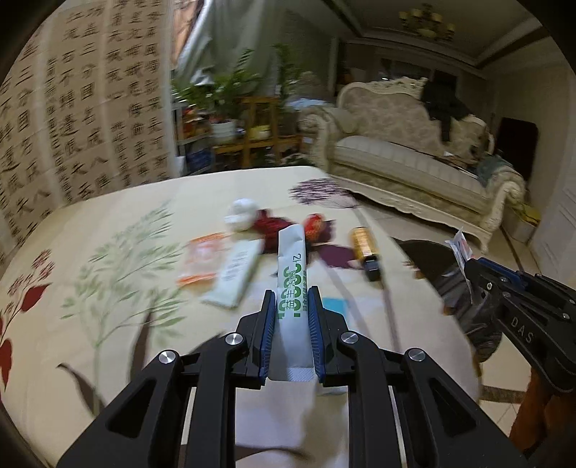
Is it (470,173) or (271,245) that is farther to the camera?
(470,173)

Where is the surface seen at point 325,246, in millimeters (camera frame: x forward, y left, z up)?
(272, -43, -5)

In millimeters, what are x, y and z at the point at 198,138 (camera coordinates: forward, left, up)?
(1232, 602, 674)

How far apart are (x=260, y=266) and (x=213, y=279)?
0.05m

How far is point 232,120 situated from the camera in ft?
3.65

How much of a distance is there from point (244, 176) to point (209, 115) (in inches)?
40.55

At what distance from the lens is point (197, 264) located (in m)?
0.21

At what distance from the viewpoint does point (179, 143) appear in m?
1.12

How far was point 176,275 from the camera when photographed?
0.22 m

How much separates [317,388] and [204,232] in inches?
9.23

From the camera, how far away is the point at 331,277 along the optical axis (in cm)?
23.2

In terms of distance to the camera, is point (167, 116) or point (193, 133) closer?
point (167, 116)

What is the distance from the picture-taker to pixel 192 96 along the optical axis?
0.96m

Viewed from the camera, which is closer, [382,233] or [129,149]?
[382,233]

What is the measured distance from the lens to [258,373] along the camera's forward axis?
6.4 centimetres

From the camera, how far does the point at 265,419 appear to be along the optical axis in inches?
4.64

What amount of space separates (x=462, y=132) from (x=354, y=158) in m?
1.22

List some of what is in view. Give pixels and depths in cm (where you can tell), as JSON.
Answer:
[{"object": "flat white packet", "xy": [234, 275], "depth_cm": 21.5}, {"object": "floral tablecloth", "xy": [107, 324]}, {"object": "cream sofa", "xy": [413, 162], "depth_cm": 132.1}, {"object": "orange packet", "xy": [202, 257], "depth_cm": 21.7}, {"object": "crumpled white tissue", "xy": [241, 212], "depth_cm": 27.6}]
